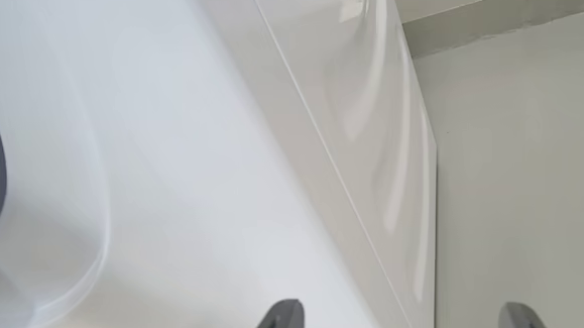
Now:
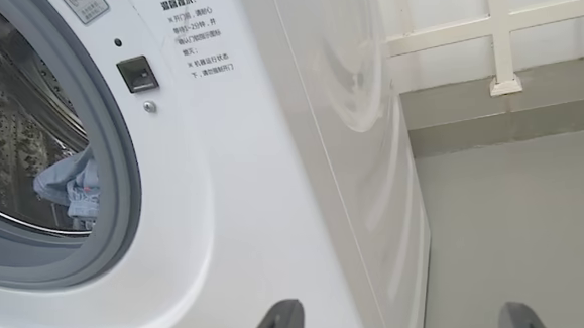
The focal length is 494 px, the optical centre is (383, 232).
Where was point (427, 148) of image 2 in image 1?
[426, 45]
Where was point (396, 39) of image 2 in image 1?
out of view
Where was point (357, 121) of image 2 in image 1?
out of view
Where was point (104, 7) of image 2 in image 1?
out of view
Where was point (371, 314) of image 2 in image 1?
[363, 255]
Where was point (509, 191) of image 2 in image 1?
[528, 87]
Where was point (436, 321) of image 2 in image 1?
[450, 252]
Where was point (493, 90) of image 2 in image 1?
out of view
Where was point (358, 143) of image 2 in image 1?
[322, 11]
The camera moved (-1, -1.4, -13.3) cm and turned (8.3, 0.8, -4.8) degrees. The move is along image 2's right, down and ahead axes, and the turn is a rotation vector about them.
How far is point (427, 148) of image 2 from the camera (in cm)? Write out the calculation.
Same point in image 1: (426, 45)
Lens distortion: small
With the camera's turn undone = (426, 45) rotated by (-8.3, -0.8, 4.8) degrees = (429, 127)
Parallax in y = 127 − 148 = -21 px
Pixels from centre = 127 − 232 = -105 px
Depth = (focal length × move down − pixels from centre × move ahead) / parallax = (494 × (-1.4) − (-105) × (-13.3)) / (-21) = (-691.6 − 1396.5) / (-21) = -2088.1 / (-21) = 99.4 cm
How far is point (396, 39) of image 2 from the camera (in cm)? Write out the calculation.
Same point in image 1: out of view, so can't triangulate
Estimated depth ≈ 98.8 cm
